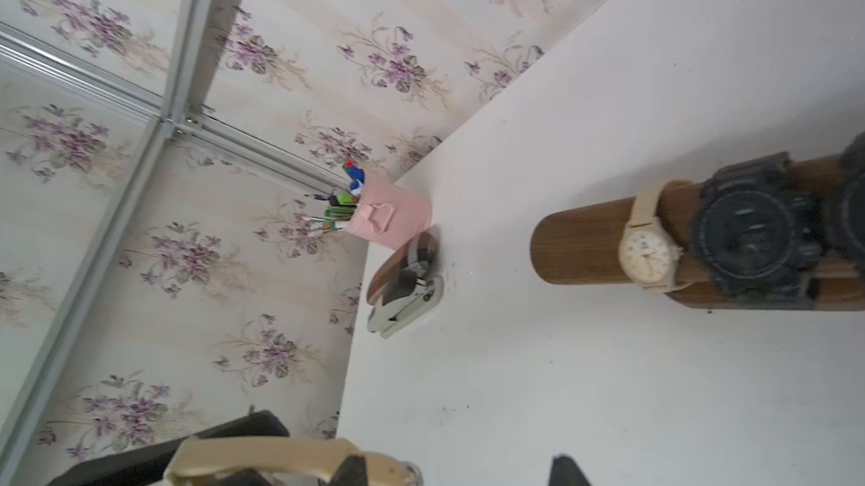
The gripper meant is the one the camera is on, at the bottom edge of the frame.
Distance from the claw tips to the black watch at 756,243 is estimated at 18cm.
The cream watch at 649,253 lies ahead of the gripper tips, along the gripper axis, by 15cm.
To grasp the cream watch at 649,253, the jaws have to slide right.
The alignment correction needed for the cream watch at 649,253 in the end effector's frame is 11cm to the right and 3cm down.
